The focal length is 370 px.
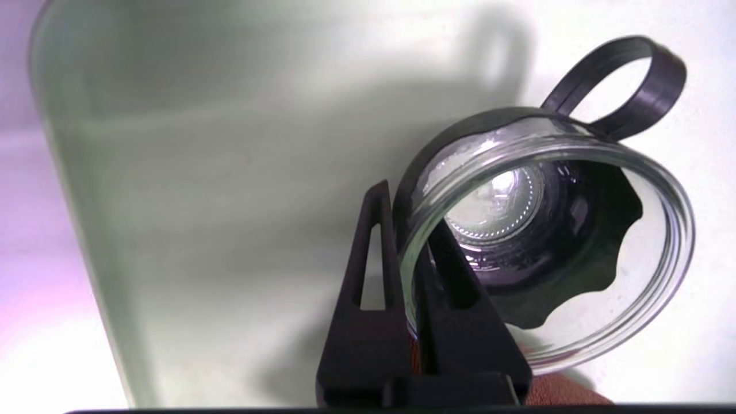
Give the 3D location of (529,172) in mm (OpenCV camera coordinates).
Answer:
(50, -12, 115)

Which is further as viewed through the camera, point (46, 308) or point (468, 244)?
point (46, 308)

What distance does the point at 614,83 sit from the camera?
0.446 feet

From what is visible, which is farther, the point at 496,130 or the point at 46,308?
the point at 46,308

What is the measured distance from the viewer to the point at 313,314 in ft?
0.492

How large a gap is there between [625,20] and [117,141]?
0.186 metres

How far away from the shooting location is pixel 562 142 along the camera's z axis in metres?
0.089

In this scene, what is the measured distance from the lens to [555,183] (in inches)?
4.49

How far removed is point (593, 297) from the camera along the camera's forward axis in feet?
0.407

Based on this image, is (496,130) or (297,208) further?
(297,208)

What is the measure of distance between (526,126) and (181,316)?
0.463 feet

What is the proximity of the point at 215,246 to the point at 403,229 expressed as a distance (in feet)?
0.268

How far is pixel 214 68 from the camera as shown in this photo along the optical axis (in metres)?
0.127

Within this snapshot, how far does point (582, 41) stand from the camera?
0.132m

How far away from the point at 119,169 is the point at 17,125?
0.124 feet

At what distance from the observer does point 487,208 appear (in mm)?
119

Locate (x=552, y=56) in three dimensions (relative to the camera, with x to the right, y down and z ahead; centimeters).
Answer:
(6.7, -5.5, 13.2)

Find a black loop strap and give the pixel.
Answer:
(626, 75)
